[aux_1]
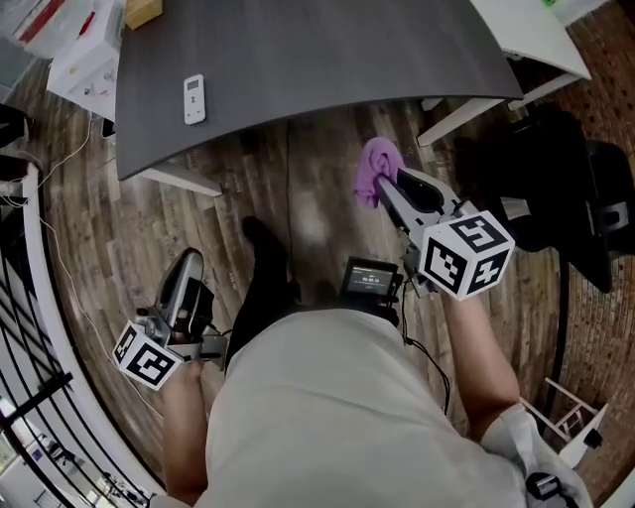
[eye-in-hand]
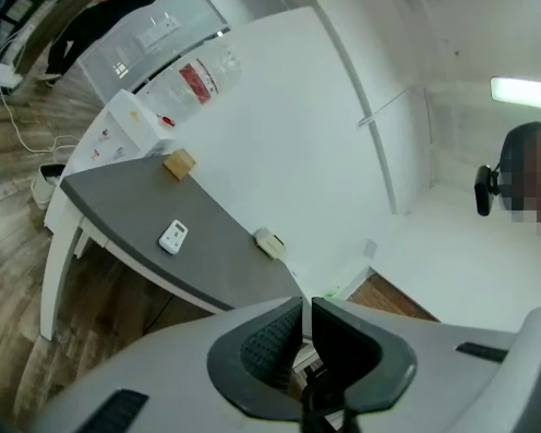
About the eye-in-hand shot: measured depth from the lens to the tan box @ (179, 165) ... 0.72 metres.
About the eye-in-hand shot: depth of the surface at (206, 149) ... 0.94 metres.
